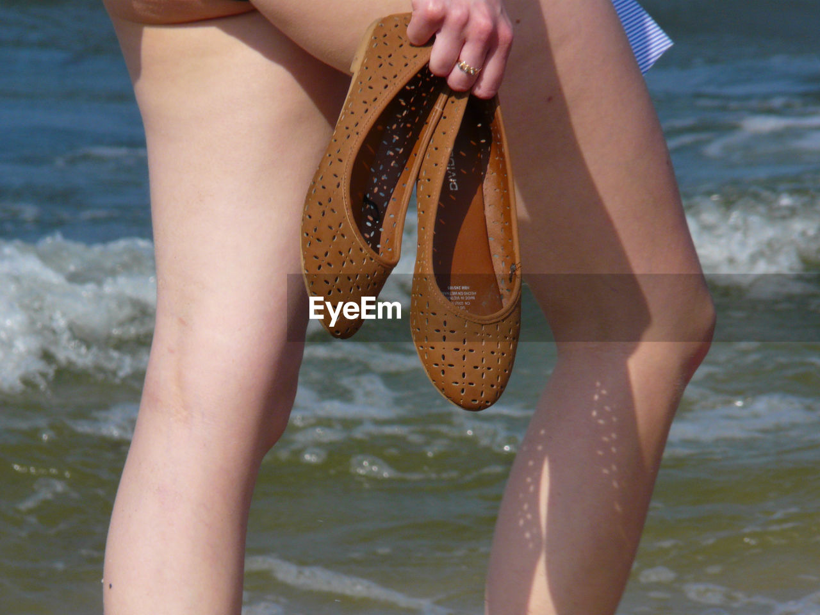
* **3D distance between point (600, 59) and the tan leather flat shoe at (368, 170):** 207 mm
* **camera depth of the tan leather flat shoe at (368, 170):** 1179 mm
* **estimated depth of point (154, 435):** 1232 mm
* **straight-line distance point (154, 435) to point (493, 145):** 352 mm
* **point (493, 145) depth (from camera):** 1166 mm
